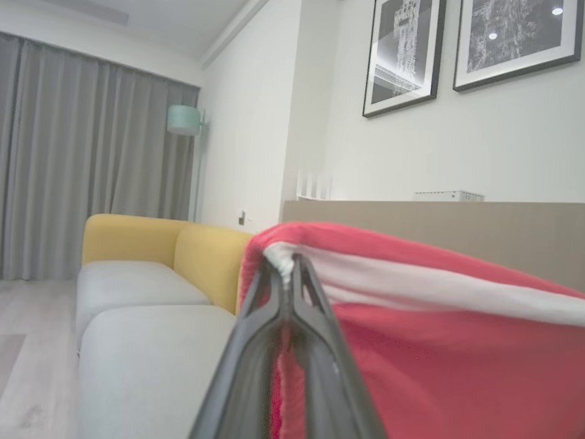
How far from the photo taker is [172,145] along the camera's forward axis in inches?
138.49

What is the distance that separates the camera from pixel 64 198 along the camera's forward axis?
9.844 feet

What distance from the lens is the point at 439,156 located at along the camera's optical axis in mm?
1390

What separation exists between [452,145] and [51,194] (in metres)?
3.258

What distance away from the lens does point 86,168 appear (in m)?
3.099

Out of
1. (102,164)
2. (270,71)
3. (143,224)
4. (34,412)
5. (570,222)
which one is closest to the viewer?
(570,222)

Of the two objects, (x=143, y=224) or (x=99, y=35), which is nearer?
(x=143, y=224)

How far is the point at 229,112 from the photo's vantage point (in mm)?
2769

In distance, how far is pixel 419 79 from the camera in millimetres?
1488

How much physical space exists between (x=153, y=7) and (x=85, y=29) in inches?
30.28

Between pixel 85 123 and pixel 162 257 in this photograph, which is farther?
pixel 85 123

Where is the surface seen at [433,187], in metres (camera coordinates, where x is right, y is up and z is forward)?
(0.586, 0.132, 1.396)

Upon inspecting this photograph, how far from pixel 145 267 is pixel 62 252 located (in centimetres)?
147.7

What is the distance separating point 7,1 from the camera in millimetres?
2677

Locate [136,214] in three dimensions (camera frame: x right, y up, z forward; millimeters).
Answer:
(-1581, 50, 3325)

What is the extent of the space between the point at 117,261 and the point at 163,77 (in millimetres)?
2127

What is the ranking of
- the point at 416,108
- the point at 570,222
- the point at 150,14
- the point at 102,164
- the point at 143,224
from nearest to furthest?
the point at 570,222 → the point at 416,108 → the point at 143,224 → the point at 150,14 → the point at 102,164

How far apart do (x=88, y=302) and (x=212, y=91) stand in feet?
8.011

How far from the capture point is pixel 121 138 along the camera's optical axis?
3259 millimetres

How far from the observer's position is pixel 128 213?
3.297 m

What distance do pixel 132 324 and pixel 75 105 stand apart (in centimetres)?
279.6

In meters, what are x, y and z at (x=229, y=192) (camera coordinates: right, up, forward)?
(-0.483, 0.206, 2.588)

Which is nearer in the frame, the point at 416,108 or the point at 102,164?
the point at 416,108
